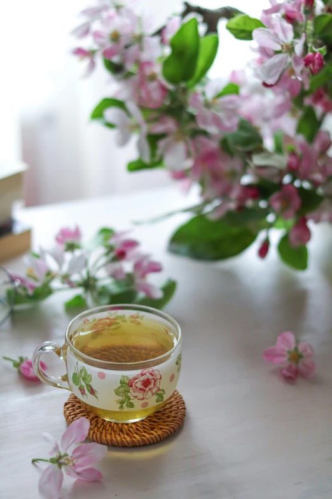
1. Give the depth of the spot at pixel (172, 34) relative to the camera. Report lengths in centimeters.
92.3
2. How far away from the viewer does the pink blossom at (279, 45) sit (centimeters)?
78.0
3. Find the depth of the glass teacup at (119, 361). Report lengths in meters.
0.737
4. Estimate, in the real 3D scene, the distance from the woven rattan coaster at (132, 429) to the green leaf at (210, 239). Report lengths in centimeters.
35.5
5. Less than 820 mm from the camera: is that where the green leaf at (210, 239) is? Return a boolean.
false
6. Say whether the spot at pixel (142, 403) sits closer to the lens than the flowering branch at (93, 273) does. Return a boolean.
true
